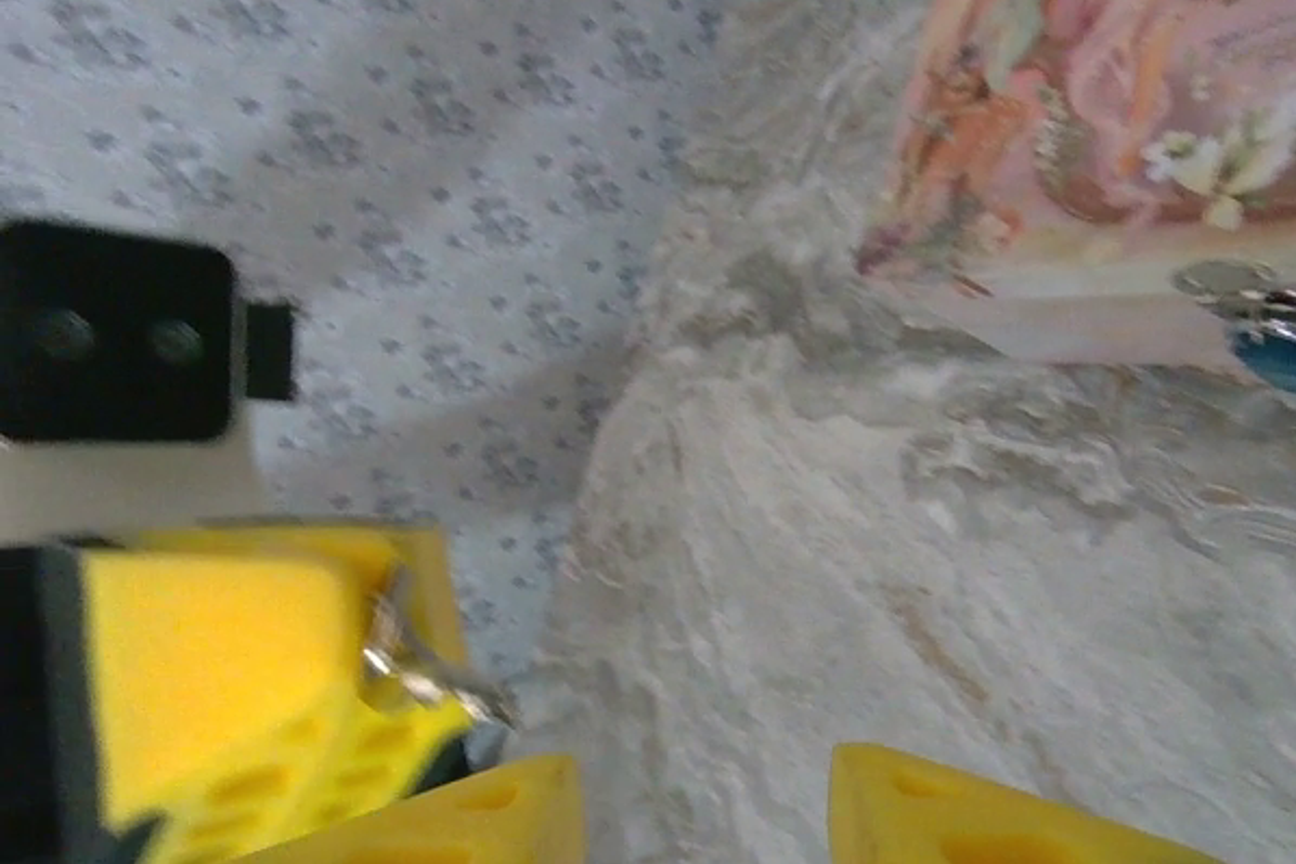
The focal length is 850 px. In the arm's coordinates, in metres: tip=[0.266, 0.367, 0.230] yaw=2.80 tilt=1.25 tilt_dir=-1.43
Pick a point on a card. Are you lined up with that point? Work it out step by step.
Card: at (1128, 124)
Spot straight below the gripper: right of the picture
Gap right in the picture ≈ 0.034 m (measured in the arm's xy plane; from this camera angle, the point appears left of the landing spot)
Gap up in the picture ≈ 0.174 m
Picture right, in the arm's axes = (cos(yaw), sin(yaw)) = (cos(2.80), sin(2.80)) = (-0.942, 0.335)
Picture up, in the arm's axes = (-sin(yaw), cos(yaw)) = (-0.335, -0.942)
Move = gap right × picture right + gap up × picture up = 0.034 × (-0.942, 0.335) + 0.174 × (-0.335, -0.942) = (-0.090, -0.153) m
Goal = tip + move = (0.266, 0.367) + (-0.090, -0.153) = (0.176, 0.214) m
Distance to move = √((-0.090)² + (-0.153)²) = 0.178 m
Lined up (within 0.02 m)? 0.178 ≥ 0.02, so no
